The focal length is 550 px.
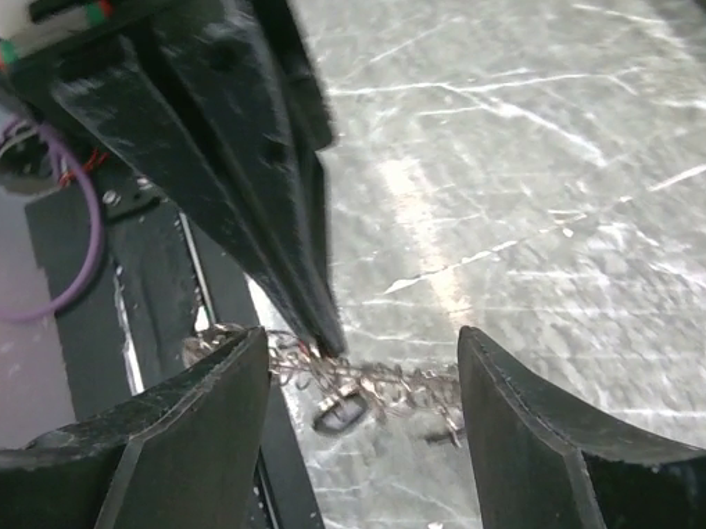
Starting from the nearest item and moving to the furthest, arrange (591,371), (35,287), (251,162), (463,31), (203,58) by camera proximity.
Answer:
(203,58) < (251,162) < (591,371) < (35,287) < (463,31)

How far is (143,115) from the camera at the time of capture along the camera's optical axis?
14.1 centimetres

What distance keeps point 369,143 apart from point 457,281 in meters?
0.146

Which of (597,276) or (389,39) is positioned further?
(389,39)

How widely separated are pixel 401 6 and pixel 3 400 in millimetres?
486

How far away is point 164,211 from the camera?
47.6 centimetres

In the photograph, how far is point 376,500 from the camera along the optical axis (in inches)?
15.00

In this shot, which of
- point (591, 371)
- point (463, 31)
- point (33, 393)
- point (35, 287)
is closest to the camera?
point (591, 371)

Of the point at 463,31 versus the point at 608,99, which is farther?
the point at 463,31

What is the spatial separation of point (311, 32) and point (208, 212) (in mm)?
413

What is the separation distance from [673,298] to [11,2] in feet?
1.408

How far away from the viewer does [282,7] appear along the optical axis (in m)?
0.171

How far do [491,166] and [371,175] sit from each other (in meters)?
0.102

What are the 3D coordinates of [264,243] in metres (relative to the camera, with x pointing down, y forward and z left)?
(-0.007, 0.175, 0.028)

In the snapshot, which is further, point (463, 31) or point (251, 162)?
point (463, 31)

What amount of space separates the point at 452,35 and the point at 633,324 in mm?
303

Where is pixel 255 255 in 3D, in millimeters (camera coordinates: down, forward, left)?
(-3, 175, 31)

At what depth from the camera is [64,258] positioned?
0.470 m

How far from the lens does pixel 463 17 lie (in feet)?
1.667

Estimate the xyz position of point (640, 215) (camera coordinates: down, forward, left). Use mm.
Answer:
(-39, 424, -230)

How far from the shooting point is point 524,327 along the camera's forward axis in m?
0.407

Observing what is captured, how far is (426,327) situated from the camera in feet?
1.368

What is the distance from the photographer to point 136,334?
44.1 centimetres
